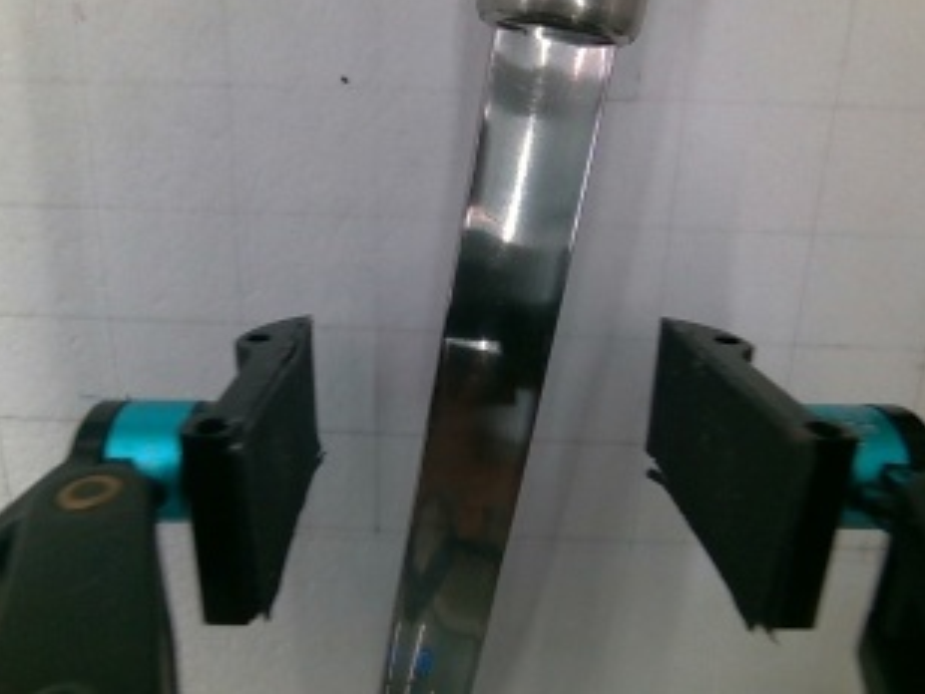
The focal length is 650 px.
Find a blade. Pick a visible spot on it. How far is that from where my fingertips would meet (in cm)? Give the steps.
Where the fingertips would meet: at (477, 377), depth ≈ 11.4 cm
Blade: at (546, 67), depth ≈ 8.9 cm
Forward = object depth - fingertip depth = 8.9 - 11.4 = -2.5 cm
Right of the fingertips ≈ 0.7 cm
Down from the fingertips ≈ -4.4 cm
Distance = √(forward² + right² + down²) = √((-2.5)² + 0.7² + (-4.4)²) = 5.1 cm
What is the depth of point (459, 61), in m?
0.10
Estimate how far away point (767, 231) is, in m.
0.11
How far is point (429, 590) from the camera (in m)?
0.11
